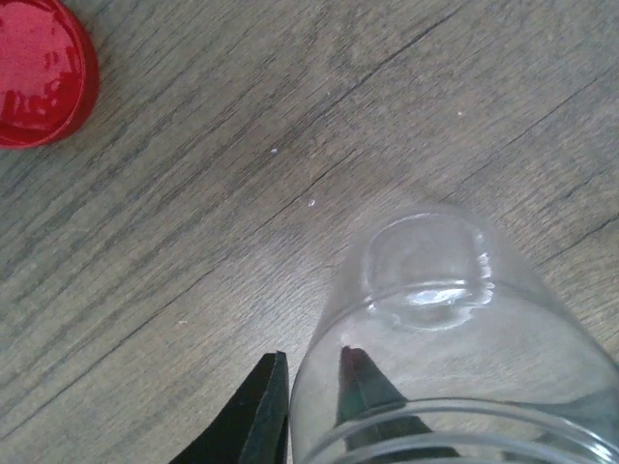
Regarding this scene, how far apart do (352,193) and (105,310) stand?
0.418ft

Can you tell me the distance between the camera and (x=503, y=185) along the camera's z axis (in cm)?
16.6

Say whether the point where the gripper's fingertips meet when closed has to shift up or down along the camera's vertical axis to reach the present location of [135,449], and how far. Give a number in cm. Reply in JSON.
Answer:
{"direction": "down", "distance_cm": 7.7}

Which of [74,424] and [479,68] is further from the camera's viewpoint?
[74,424]

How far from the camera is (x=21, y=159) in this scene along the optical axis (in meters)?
0.161

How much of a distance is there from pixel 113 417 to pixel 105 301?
6.3 cm

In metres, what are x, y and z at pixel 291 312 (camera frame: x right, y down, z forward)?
(-0.010, 0.036, 0.179)

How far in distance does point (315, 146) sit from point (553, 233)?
0.115 m

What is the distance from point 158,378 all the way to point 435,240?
15.0cm

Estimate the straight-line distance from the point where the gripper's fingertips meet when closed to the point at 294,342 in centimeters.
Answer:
8.9

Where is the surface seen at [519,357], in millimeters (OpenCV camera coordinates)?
(103, 61, 188)

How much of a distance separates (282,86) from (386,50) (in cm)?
4.4

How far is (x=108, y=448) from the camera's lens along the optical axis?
0.639ft

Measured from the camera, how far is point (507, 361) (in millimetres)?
188

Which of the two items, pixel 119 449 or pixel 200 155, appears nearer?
pixel 200 155

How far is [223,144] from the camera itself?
0.161 meters

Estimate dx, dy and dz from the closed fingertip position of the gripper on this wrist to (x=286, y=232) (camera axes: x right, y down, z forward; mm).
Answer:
(-13, -36, 75)

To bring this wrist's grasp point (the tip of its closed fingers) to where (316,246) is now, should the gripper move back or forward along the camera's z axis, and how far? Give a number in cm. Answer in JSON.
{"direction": "forward", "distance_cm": 7.6}

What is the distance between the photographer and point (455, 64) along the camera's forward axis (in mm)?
155

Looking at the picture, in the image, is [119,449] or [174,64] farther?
[119,449]

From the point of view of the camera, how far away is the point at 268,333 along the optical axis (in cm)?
18.1

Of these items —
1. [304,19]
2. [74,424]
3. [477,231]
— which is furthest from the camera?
[74,424]

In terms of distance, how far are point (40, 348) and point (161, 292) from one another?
0.223 feet

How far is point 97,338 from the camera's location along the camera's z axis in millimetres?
180

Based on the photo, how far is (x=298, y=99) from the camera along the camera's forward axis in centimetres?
15.7

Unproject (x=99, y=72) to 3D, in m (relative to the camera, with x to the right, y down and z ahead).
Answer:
(-0.088, -0.066, 0.153)

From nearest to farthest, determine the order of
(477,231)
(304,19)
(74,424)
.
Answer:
1. (304,19)
2. (477,231)
3. (74,424)
